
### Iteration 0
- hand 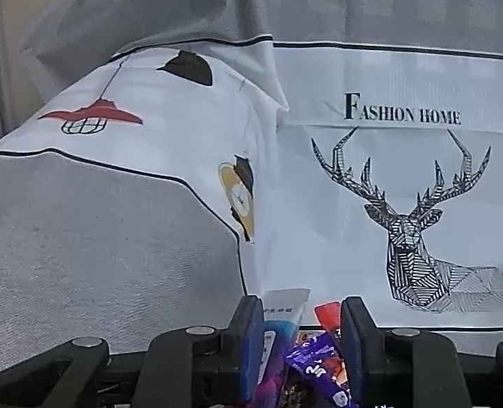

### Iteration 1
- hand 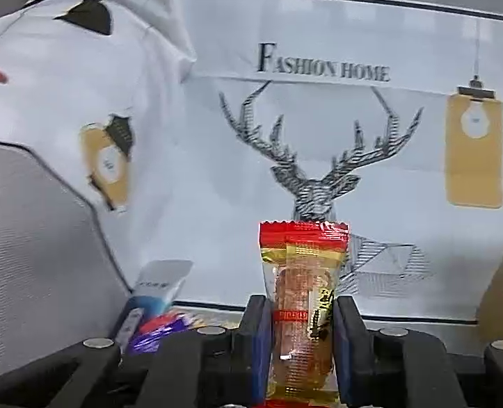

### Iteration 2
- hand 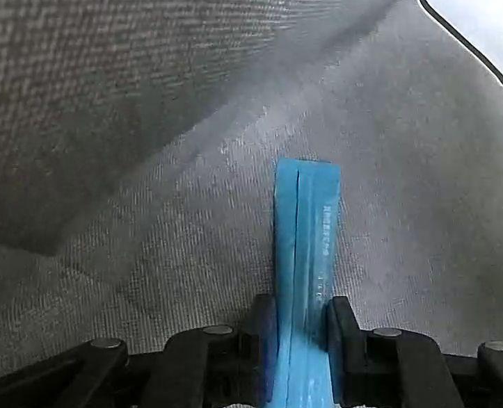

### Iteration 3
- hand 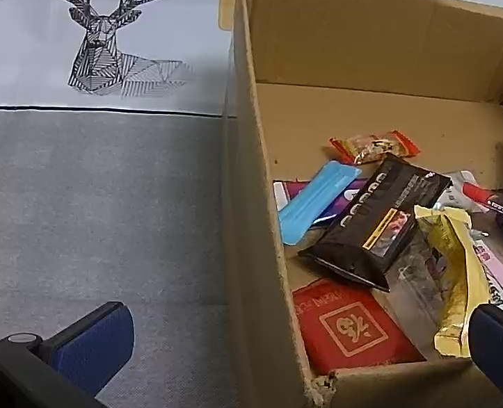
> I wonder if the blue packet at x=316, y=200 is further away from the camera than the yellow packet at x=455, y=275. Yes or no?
Yes.
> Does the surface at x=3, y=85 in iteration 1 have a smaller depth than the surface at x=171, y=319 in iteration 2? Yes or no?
No.
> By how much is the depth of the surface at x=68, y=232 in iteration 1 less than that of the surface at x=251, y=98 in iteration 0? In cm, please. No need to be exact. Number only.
23
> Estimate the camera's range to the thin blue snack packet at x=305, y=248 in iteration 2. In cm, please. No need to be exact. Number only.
16
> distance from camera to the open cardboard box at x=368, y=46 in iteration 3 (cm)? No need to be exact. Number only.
43
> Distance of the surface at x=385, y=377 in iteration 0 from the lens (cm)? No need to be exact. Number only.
10
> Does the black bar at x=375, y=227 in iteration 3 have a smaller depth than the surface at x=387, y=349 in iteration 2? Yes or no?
No.
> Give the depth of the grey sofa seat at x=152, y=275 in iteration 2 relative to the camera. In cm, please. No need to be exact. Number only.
17
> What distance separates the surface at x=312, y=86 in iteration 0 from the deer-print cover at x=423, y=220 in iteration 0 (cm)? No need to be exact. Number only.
18
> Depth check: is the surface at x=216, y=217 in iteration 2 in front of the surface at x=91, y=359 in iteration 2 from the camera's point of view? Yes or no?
No.
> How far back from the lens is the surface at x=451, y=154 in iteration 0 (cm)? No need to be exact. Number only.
51
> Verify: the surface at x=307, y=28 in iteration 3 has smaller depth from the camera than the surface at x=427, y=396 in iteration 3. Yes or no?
No.
